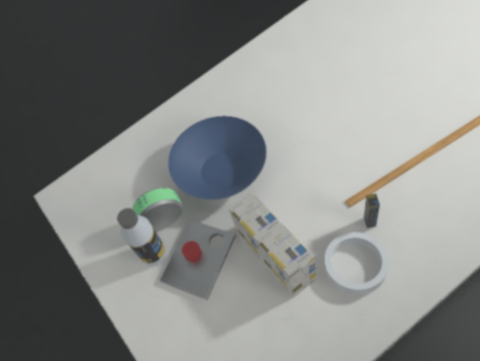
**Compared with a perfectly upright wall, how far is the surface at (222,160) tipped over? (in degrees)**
90

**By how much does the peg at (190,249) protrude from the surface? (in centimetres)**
1.9

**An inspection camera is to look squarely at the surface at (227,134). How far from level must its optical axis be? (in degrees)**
49

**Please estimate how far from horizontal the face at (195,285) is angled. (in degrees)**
0

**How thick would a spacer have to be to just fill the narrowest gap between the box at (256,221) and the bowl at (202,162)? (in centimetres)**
3.5

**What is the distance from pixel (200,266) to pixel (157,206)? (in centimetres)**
12.4

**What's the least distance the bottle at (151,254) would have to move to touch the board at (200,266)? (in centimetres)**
1.2

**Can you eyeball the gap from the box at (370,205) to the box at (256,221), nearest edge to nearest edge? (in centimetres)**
12.1

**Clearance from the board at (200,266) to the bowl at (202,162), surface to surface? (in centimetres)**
4.5

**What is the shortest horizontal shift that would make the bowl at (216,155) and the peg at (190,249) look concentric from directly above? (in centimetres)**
17.5

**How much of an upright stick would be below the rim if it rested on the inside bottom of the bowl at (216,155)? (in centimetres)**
4.8

